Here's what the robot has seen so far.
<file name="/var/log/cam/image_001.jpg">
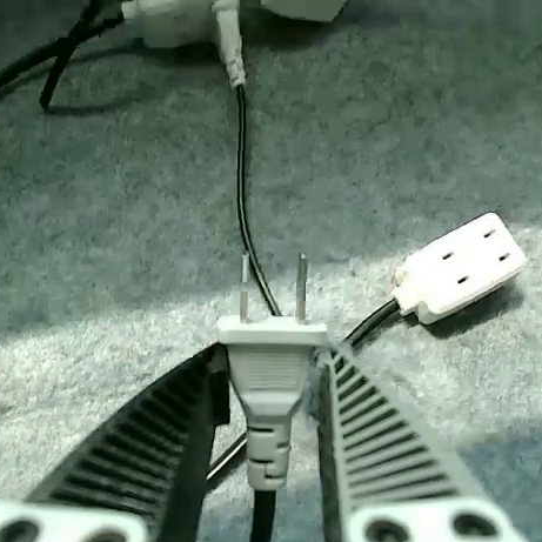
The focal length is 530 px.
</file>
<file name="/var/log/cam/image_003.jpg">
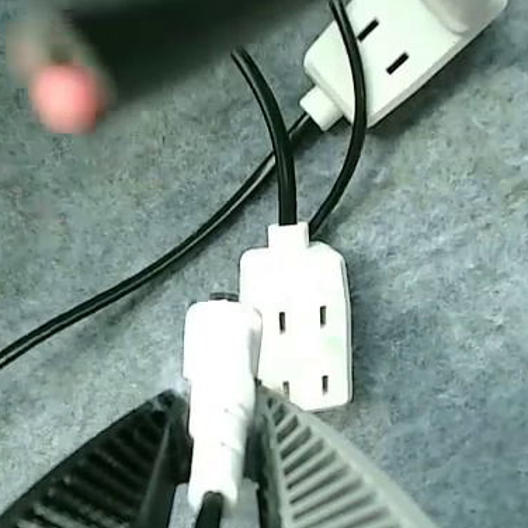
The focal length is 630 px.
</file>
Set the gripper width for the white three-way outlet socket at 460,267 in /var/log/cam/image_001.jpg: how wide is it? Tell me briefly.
3.1 cm or so.
